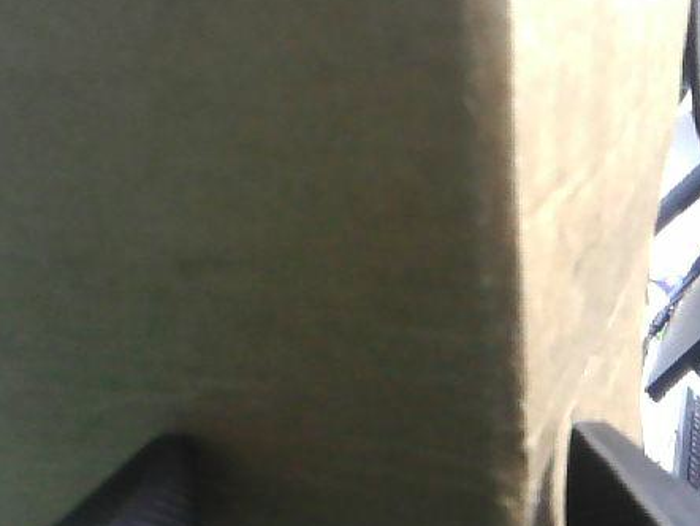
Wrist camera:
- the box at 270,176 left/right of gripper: left
